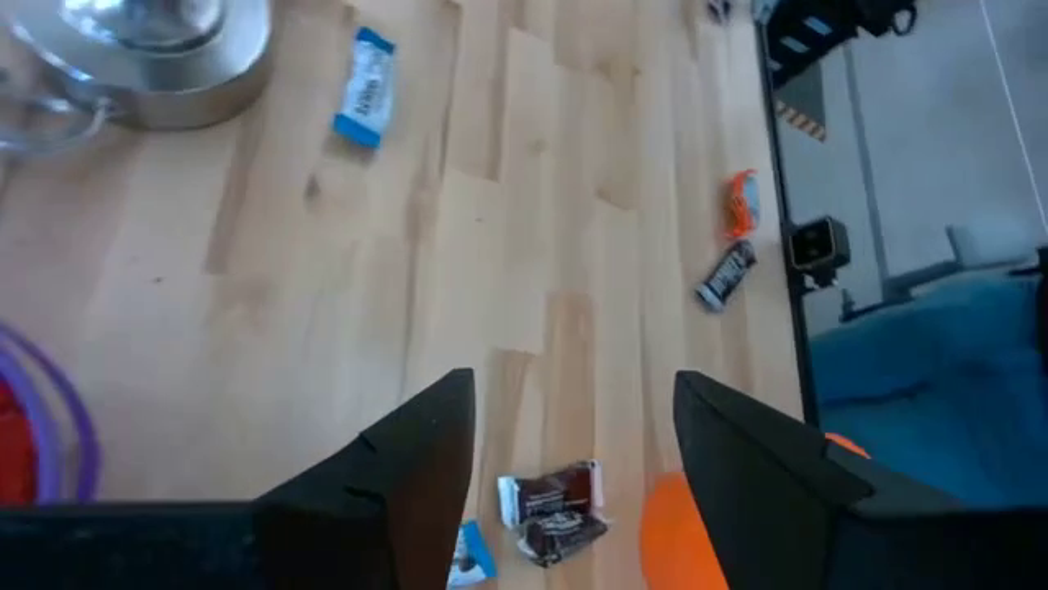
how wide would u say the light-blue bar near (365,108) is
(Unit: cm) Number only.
3.1
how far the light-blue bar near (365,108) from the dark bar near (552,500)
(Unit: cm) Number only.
28.4
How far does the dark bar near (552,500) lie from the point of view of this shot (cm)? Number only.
34.1
